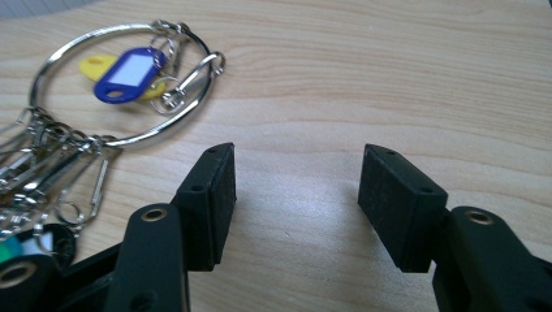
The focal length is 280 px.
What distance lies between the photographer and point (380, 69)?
0.15 metres

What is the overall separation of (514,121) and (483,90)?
0.02 m

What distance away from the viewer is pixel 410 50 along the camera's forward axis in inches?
6.10

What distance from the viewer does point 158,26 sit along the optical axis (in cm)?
16.3

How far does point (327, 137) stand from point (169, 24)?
114mm

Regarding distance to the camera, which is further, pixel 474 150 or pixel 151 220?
pixel 474 150

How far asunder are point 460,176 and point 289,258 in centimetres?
7.9

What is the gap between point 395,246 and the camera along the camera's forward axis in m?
0.07

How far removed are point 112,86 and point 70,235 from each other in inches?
2.60

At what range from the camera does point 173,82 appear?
0.14m

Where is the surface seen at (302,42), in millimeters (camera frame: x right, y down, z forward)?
(15, -64, 159)

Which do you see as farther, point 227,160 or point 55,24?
point 55,24

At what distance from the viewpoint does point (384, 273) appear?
99 mm

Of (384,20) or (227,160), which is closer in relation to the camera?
(227,160)

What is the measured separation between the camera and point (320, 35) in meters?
0.16

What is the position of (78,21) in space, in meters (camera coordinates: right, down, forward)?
(-0.120, -0.082, 0.172)

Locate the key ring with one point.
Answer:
(124, 81)

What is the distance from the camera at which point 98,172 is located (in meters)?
0.12
